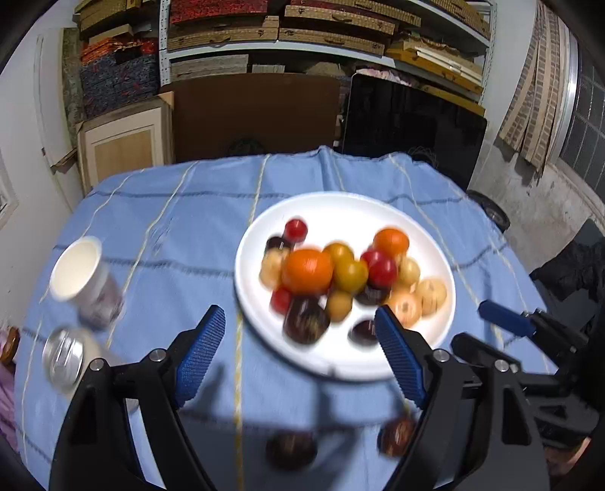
Checking: how far is the spot at column 418, row 388 from the spot at column 343, row 237?
A) 0.178 m
B) 0.122 m
C) 0.382 m
D) 0.261 m
Answer: D
Of the spot at column 343, row 237 and the spot at column 216, row 115, which sits deeper in the scene?
A) the spot at column 216, row 115
B) the spot at column 343, row 237
Answer: A
Checking: how far is the spot at column 231, row 416 from my camera right now?
A) 0.277 m
B) 0.489 m
C) 0.157 m
Answer: C
